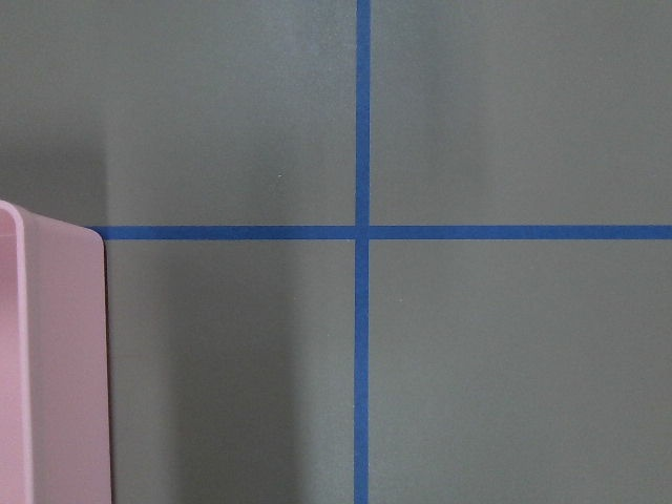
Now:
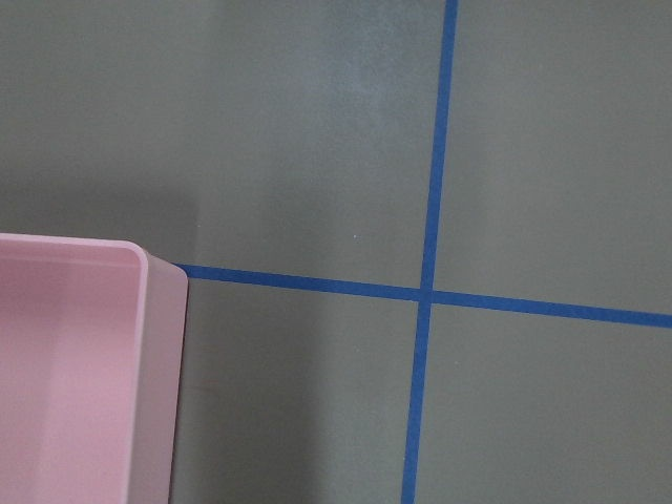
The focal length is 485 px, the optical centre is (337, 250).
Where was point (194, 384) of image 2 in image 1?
[124, 352]
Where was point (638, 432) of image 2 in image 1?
[599, 354]
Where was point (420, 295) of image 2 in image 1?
[356, 232]
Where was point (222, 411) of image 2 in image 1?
[157, 376]
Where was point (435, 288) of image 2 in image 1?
[371, 223]
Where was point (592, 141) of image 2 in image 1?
[531, 44]
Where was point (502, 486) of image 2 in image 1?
[459, 424]
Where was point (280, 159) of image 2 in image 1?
[190, 98]
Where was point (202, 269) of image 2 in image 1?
[118, 229]
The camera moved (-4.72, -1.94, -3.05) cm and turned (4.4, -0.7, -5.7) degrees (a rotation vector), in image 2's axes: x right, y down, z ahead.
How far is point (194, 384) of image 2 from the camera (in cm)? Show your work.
Same point in image 1: (124, 352)
Lens distortion: small
With the camera's turn undone = (124, 352) rotated by (-4.4, 0.7, 5.7) degrees = (116, 369)
Shift in x = 116 - 194 = -78 px
Pixels from centre = 116 - 337 = -221 px
Depth = (focal length * move right - pixels from centre * move ahead) / shift = (485 * (-4.72) - (-221) * (-3.05)) / (-78) = (-2289.2 - 674.05) / (-78) = -2963.25 / (-78) = 38.0 cm
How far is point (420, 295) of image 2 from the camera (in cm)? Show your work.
Same point in image 1: (356, 232)
Lens distortion: small
With the camera's turn undone = (356, 232) rotated by (-4.4, 0.7, 5.7) degrees = (362, 271)
Shift in x = 362 - 420 = -58 px
Pixels from centre = 362 - 337 = 25 px
Depth = (focal length * move right - pixels from centre * move ahead) / shift = (485 * (-4.72) - 25 * (-3.05)) / (-58) = (-2289.2 - (-76.25)) / (-58) = -2212.95 / (-58) = 38.2 cm
